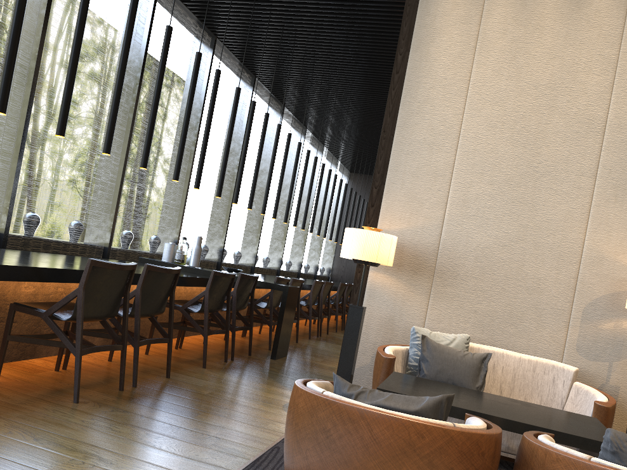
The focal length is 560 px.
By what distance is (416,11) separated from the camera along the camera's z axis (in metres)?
4.35

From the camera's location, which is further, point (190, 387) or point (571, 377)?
point (190, 387)

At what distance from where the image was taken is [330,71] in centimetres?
862

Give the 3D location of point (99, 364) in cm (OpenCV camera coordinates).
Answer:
(-159, 97, 416)

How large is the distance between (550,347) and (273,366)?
2528 mm

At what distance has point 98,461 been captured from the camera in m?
2.42

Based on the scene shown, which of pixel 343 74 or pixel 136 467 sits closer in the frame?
pixel 136 467

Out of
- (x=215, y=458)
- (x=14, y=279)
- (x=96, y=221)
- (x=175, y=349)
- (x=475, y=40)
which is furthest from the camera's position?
(x=96, y=221)

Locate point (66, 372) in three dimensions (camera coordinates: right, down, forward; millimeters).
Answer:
(-1673, 931, 3781)

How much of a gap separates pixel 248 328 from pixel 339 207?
11.1m

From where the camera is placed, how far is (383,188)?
4281mm

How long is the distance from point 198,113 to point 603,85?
554 cm

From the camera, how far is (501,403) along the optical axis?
2.71 meters

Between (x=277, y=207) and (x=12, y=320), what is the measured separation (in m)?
5.11

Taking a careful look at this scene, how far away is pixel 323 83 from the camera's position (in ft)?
30.1

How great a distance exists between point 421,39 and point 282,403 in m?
2.90

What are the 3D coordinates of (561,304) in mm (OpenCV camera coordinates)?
(1717, 483, 3849)

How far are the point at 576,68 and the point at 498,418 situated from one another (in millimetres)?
2739

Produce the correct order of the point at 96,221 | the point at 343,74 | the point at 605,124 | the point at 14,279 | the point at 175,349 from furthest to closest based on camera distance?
the point at 343,74 → the point at 96,221 → the point at 175,349 → the point at 605,124 → the point at 14,279

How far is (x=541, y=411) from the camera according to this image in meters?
2.68

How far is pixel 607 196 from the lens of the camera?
3.84 meters

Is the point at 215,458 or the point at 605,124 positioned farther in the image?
the point at 605,124

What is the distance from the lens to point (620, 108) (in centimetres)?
388
